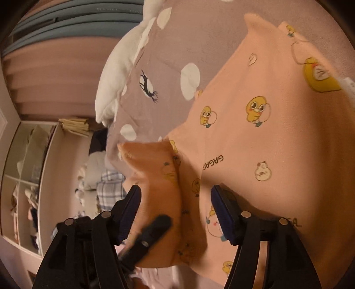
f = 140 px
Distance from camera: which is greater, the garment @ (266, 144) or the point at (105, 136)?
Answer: The point at (105, 136) is deeper.
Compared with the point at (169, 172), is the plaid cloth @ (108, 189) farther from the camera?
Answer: Yes
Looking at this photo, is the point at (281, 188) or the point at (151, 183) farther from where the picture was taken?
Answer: That's the point at (151, 183).
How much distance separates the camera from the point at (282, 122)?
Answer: 7.1 cm from the camera.
